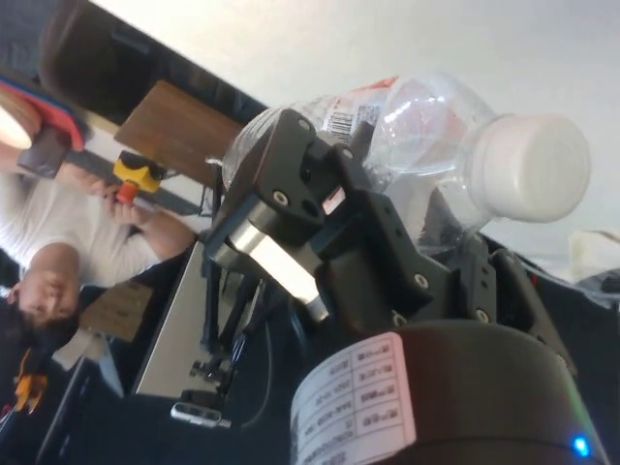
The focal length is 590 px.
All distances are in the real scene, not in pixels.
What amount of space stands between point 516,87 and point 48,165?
1023 millimetres

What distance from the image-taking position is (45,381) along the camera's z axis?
2915 millimetres

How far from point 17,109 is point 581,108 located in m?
1.004

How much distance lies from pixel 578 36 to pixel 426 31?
0.372 feet

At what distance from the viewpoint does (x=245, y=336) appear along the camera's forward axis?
111.8cm

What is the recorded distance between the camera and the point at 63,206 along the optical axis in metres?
1.785

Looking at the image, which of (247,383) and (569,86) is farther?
(247,383)

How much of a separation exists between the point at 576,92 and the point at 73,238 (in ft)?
5.407

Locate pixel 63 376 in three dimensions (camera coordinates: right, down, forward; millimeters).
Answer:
(-1657, 889, 3962)

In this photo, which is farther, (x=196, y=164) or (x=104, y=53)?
(x=104, y=53)

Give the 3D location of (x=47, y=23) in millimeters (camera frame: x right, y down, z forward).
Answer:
(-701, -583, 1578)

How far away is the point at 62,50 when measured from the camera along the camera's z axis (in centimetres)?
151.0

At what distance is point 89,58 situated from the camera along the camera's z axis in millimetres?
1579

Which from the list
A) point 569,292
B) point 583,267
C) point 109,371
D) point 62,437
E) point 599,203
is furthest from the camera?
point 62,437

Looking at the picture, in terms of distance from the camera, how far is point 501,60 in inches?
18.67

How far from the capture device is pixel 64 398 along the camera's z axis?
3983mm

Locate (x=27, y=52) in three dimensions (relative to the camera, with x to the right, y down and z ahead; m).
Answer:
(-0.964, -0.645, 2.014)

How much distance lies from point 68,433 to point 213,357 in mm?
3487

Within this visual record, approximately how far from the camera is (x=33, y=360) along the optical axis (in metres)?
2.862

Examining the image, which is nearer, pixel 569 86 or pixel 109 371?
pixel 569 86

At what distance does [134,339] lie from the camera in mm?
3257

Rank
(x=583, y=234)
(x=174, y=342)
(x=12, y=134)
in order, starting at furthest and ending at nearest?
(x=174, y=342) → (x=12, y=134) → (x=583, y=234)

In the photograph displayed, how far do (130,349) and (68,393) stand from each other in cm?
91.9
